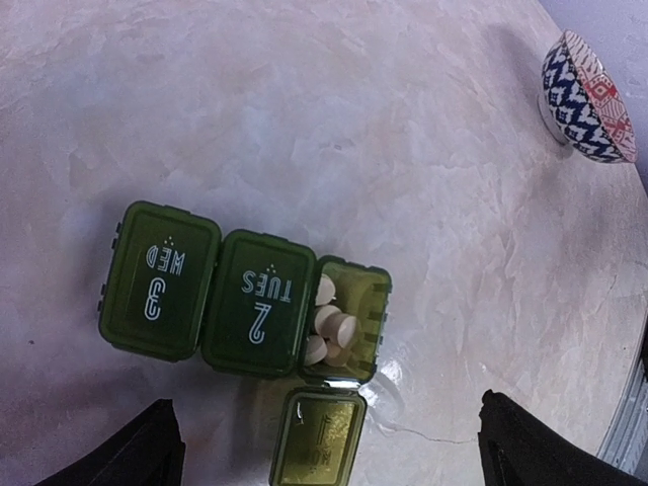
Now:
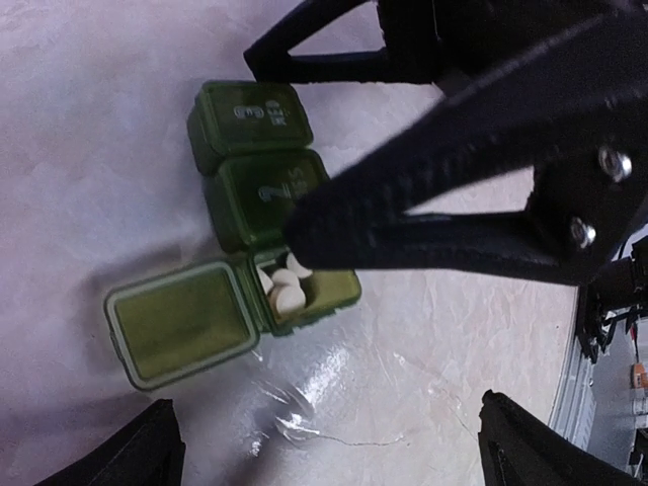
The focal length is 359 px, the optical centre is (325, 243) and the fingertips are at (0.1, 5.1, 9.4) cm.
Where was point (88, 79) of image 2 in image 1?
[216, 92]
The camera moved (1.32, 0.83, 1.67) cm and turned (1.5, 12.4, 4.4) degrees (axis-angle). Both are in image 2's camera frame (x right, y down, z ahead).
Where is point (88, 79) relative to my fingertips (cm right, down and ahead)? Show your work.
Same point in image 1: (216, 92)
Lens distortion: too large to triangulate
Estimated depth ≈ 10.6 cm
Right of the camera ≈ -9.0 cm
Down from the camera ≈ -6.3 cm
From the fingertips = (right, down, depth) − fingertips = (-9.0, -6.3, 10.6) − (0.1, 5.1, 9.4) = (-9.1, -11.4, 1.2) cm
Would the fingertips close on that exact spot? no
